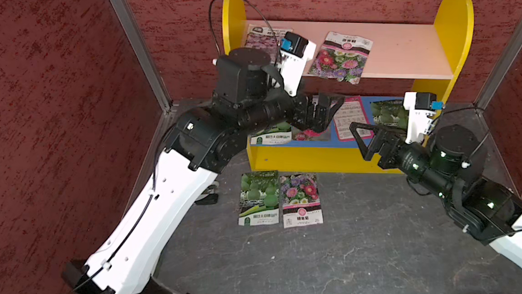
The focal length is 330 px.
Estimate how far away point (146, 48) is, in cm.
106.8
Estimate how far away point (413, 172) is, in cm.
55.3
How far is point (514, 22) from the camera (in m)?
1.013
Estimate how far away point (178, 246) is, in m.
0.888
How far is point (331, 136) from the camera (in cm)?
95.4
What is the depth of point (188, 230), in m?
0.918
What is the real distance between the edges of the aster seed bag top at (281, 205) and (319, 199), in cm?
11.4
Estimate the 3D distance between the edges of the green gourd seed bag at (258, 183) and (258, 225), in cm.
12.7
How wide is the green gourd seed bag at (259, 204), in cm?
11.7
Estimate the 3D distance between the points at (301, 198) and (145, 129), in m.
0.599
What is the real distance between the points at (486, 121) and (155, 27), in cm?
121.2
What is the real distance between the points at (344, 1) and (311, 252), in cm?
71.0
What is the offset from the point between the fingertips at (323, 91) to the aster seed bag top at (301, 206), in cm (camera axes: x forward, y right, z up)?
33.9, -5.0, -29.0
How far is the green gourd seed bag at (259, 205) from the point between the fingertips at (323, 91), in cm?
48.5
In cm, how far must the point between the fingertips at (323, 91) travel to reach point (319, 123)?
10.2
